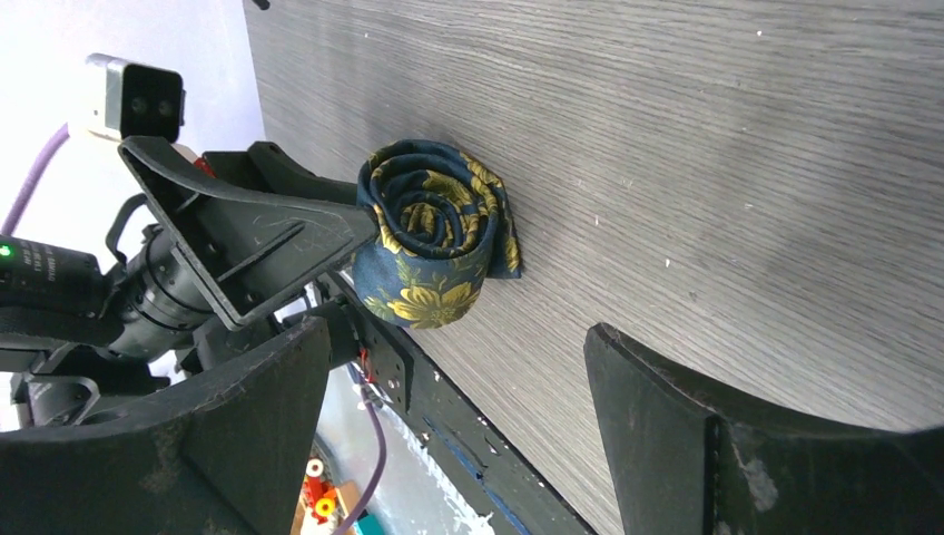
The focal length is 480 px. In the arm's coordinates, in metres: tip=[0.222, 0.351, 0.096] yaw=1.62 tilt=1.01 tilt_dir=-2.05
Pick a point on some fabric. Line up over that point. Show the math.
Fabric: pixel (443, 245)
Where the gripper would land: (627, 266)
Offset right in the picture: about -0.078 m
Offset up in the picture: about -0.007 m (as if seen from straight overhead; perspective puts the point's pixel above the landing spot)
Picture right, in the arm's axes = (cos(yaw), sin(yaw)) = (cos(1.62), sin(1.62)) = (-0.049, 0.999)
Picture up, in the arm's axes = (-sin(yaw), cos(yaw)) = (-0.999, -0.049)
Move = offset right * picture right + offset up * picture up = -0.078 * (-0.049, 0.999) + (-0.007) * (-0.999, -0.049) = (0.011, -0.078) m
Target = tip + move = (0.222, 0.351) + (0.011, -0.078) = (0.233, 0.273) m
Distance to move = sqrt(0.011^2 + (-0.078)^2) = 0.079 m
Lined up before the move (within 0.02 m)? 0.079 >= 0.02, so no
